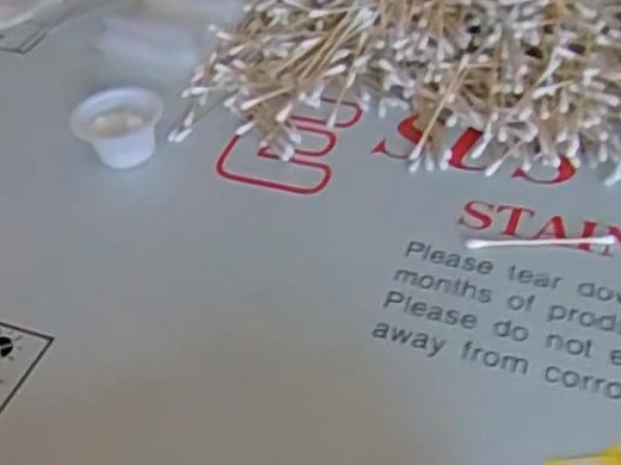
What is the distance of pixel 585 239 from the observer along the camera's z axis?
431 mm

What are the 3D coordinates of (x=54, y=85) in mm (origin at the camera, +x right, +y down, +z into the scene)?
(-177, -102, 572)

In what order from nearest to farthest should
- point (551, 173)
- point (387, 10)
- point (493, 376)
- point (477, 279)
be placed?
point (493, 376) < point (477, 279) < point (551, 173) < point (387, 10)

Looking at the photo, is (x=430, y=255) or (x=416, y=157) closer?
(x=430, y=255)

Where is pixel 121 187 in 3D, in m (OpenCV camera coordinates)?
(-0.128, -0.030, 0.561)

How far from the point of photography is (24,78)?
0.584m

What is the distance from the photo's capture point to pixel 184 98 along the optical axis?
1.773 ft

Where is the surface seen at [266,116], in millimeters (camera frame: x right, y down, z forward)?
(-27, -72, 513)

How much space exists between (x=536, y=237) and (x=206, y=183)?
20.5cm

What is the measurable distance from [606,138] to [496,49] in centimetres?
8.1

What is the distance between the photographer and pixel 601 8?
48.5 cm

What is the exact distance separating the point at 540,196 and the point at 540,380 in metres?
0.120

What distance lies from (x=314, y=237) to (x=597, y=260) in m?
0.155

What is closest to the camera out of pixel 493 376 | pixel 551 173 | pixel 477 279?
pixel 493 376

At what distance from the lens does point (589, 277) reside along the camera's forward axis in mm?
415

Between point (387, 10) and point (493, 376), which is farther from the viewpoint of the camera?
point (387, 10)

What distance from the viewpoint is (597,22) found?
483 millimetres

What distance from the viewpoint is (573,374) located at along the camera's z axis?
378 mm

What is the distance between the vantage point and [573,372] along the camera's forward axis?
1.241 ft

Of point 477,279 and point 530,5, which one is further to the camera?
point 530,5

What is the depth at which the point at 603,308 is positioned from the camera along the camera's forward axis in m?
0.403

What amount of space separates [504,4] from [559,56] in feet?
0.155

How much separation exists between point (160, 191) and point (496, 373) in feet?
0.860
